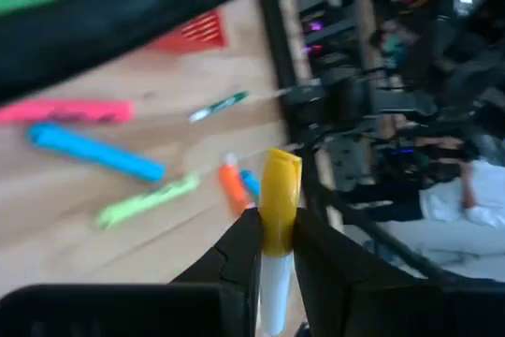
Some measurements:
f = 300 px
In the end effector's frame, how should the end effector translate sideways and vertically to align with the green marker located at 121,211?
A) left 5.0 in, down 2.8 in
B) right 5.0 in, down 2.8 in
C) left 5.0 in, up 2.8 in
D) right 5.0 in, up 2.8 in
A
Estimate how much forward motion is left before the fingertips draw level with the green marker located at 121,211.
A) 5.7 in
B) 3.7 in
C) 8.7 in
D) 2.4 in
A
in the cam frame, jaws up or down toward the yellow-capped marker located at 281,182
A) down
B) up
B
